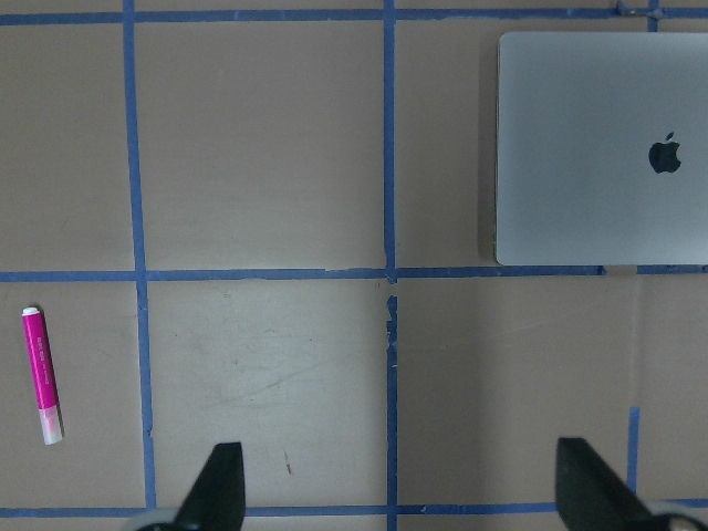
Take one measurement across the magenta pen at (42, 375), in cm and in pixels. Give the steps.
True size ≈ 13.7 cm
Endpoints: (31, 308), (54, 443)
Apparent size = √((54 - 31)² + (443 - 308)²) = 137 px
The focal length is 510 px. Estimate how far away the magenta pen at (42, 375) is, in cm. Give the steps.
Depth = focal length × true size / apparent size = 510 × 13.7 / 137 = 51.0 cm
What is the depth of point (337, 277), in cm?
49.4
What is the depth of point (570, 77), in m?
0.468
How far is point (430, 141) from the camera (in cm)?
48.1
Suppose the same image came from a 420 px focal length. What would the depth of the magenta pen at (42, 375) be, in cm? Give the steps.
Depth = focal length × true size / apparent size = 420 × 13.7 / 137 = 42.0 cm
